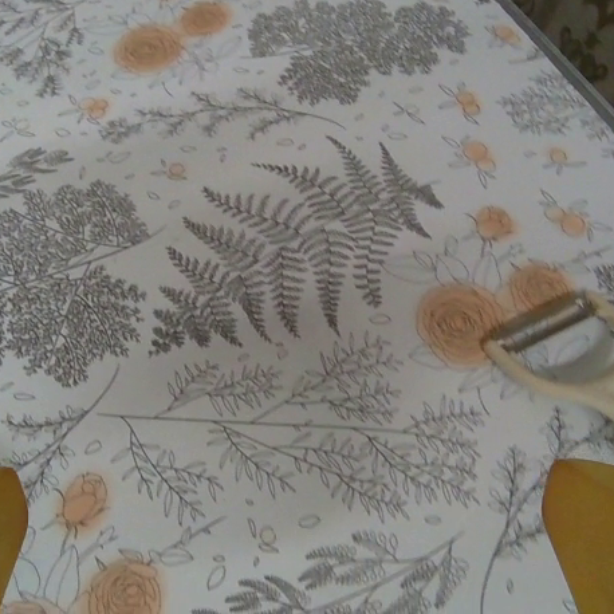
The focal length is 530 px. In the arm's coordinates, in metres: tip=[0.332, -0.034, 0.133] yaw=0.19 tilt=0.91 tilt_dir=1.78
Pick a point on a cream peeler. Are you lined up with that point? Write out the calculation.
Cream peeler: pixel (577, 359)
Where the gripper would land if lowered vertically: (293, 528)
Gap right in the image ≈ 0.124 m
Gap up in the image ≈ 0.064 m
Image right, in the arm's axes = (cos(yaw), sin(yaw)) = (cos(0.19), sin(0.19)) = (0.982, 0.189)
Image up, in the arm's axes = (-sin(yaw), cos(yaw)) = (-0.189, 0.982)
Move = gap right × image right + gap up × image up = 0.124 × (0.982, 0.189) + 0.064 × (-0.189, 0.982) = (0.110, 0.086) m
Target = tip + move = (0.332, -0.034) + (0.110, 0.086) = (0.442, 0.052) m
Length of the move = √(0.110² + 0.086²) = 0.140 m
Lined up (within 0.02 m)? 0.140 ≥ 0.02, so no
